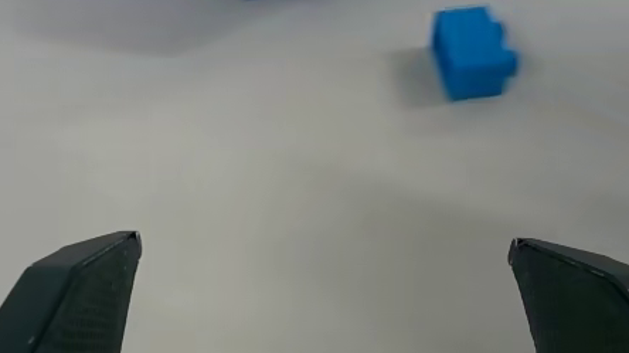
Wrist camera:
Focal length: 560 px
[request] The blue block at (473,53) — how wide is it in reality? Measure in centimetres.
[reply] 2.4 cm
